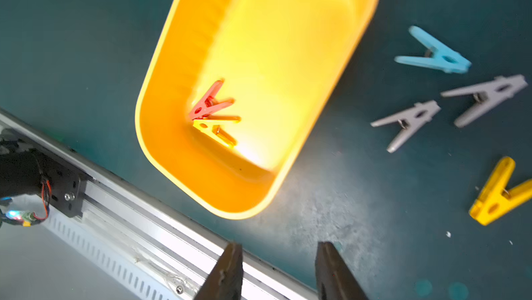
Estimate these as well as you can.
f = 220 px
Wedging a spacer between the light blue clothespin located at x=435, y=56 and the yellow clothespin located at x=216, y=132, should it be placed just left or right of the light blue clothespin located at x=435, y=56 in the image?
Left.
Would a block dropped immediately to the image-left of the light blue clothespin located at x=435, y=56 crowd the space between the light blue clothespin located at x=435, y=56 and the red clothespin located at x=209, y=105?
Yes.
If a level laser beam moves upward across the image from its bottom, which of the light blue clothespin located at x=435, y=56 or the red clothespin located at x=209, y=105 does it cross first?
The red clothespin.
